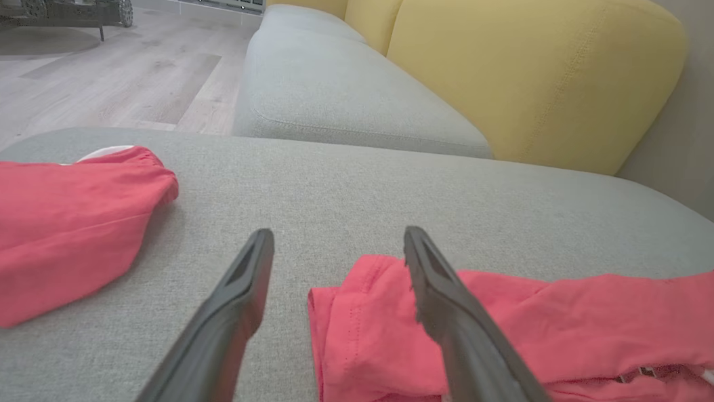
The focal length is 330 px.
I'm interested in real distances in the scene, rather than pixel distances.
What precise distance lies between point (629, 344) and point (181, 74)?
2028mm

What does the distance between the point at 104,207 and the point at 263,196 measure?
13.3 centimetres

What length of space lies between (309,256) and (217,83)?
1.776 metres

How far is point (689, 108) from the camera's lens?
72.7 cm

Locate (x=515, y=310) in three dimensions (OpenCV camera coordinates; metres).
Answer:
(0.101, 0.070, 0.214)

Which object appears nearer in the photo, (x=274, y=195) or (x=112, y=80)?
(x=274, y=195)

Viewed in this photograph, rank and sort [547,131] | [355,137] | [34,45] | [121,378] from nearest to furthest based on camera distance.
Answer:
[121,378]
[355,137]
[547,131]
[34,45]

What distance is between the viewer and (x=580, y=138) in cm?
75.9

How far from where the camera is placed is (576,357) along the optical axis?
0.206m

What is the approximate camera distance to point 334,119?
64.8 cm

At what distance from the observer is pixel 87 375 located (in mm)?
155

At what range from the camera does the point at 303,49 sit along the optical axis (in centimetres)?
101.3

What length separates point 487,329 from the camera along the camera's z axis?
0.070 m

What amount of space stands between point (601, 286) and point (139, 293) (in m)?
0.343

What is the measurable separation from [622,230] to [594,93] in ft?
1.376

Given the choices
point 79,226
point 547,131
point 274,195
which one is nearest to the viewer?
point 79,226

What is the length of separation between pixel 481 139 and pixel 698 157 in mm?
448

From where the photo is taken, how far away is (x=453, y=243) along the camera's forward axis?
309mm

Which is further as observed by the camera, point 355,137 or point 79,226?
point 355,137

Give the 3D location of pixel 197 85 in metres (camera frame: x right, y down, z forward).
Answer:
(-0.809, -0.587, 1.636)

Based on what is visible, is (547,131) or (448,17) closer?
(547,131)

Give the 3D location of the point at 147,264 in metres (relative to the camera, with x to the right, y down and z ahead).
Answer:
(-0.144, 0.044, 0.216)

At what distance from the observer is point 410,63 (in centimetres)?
135.7
